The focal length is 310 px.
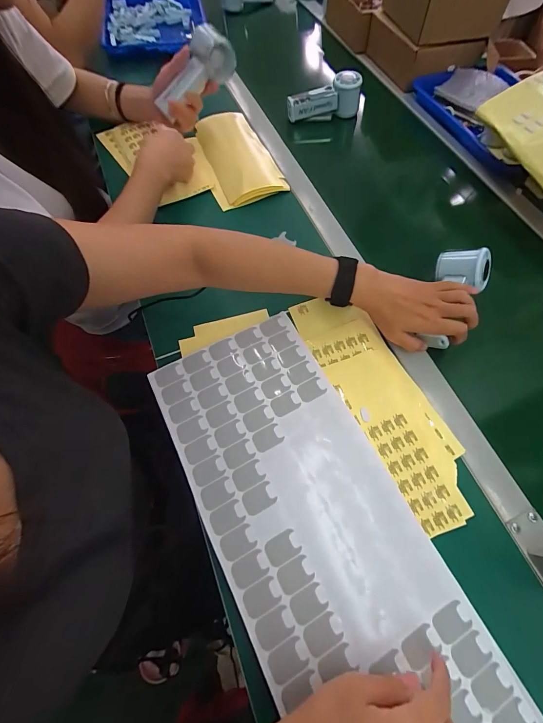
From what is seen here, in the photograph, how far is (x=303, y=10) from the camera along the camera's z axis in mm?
894

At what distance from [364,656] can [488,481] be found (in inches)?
8.65

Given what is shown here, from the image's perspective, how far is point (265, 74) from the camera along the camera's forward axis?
105.3 cm

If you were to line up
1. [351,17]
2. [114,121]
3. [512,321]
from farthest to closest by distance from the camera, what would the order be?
[351,17] → [114,121] → [512,321]

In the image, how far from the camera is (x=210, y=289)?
1.401ft

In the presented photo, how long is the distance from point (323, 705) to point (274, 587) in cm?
9.0

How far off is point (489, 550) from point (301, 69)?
1.358m

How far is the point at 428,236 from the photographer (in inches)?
44.34

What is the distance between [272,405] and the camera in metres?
0.377

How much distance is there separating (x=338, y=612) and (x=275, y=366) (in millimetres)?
265

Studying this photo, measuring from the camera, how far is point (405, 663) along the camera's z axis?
0.872 feet

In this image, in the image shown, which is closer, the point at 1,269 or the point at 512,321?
the point at 1,269

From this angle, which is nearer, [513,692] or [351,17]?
[513,692]

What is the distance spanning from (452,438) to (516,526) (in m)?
0.106

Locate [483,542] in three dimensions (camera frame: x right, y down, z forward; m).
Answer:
(0.228, 0.194, 0.305)

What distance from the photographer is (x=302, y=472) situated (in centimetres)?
33.9

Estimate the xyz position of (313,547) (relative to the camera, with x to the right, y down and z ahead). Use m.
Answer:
(0.046, 0.191, 0.311)

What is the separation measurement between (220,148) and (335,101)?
0.256 m

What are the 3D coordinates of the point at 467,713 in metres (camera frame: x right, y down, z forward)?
(0.171, 0.305, 0.248)

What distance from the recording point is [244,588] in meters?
0.305

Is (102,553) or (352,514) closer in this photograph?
(102,553)

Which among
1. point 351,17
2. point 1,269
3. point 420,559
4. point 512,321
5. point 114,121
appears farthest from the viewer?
point 351,17

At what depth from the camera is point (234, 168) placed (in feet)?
1.938
